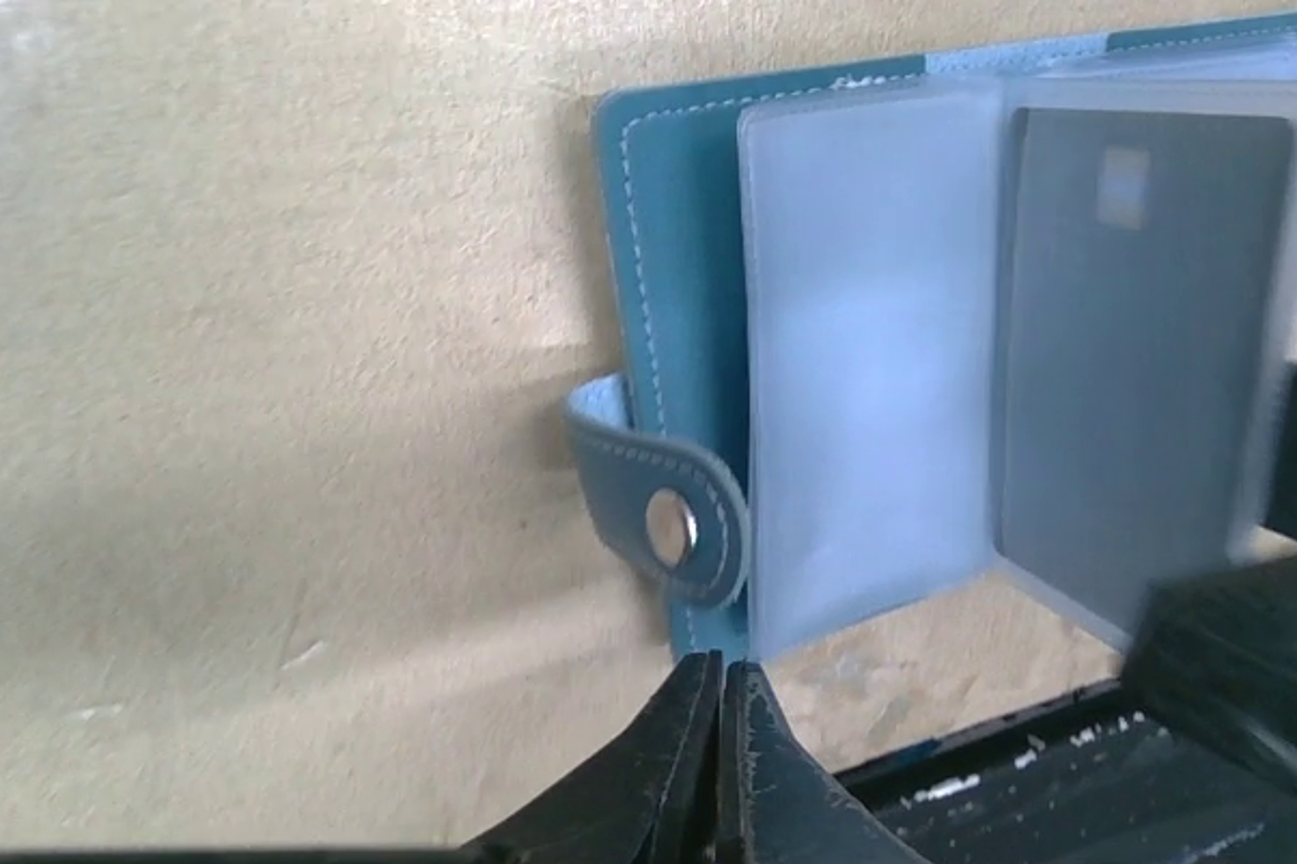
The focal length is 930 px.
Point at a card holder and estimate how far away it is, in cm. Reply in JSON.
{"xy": [830, 453], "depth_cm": 16.4}
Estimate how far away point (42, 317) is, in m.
0.122
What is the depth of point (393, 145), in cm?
13.1
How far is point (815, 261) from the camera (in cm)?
14.7
